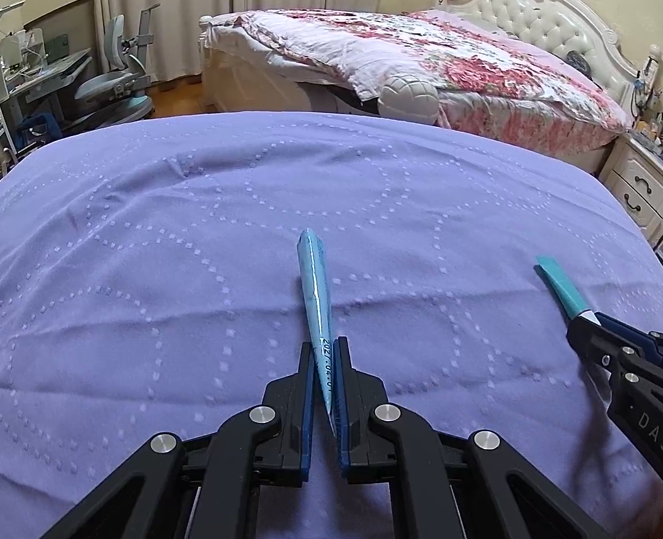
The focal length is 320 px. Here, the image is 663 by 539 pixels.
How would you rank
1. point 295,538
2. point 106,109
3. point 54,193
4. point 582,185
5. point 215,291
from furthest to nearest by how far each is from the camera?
1. point 106,109
2. point 582,185
3. point 54,193
4. point 215,291
5. point 295,538

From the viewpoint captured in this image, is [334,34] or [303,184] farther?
[334,34]

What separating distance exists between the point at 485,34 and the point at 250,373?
2.326 metres

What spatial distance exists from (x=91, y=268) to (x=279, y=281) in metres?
0.113

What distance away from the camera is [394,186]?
0.702 feet

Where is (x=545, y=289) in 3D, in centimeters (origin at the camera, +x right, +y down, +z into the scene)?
(13.3, 1.2, 16.6)

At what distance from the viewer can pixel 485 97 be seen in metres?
0.524

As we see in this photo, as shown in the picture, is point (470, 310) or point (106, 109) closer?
point (470, 310)

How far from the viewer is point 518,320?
0.150m

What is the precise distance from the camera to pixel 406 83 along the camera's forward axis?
1.295 feet

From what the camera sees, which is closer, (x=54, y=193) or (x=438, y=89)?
(x=54, y=193)

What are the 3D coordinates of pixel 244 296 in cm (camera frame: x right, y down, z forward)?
(-4.1, 1.3, 14.6)

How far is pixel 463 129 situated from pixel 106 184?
59.5cm

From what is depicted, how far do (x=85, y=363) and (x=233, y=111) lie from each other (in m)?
1.577

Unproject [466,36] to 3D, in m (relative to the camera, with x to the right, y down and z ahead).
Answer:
(0.821, -1.396, 1.414)

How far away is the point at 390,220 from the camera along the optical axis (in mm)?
192

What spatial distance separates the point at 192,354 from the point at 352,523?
0.094 metres

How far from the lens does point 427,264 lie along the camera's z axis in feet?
0.558

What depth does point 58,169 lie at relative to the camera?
0.219 meters

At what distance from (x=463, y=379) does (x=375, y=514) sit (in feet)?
0.226

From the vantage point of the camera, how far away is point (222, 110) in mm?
1652

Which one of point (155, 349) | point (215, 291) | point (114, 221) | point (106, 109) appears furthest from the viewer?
point (106, 109)

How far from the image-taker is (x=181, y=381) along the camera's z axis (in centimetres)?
11.6
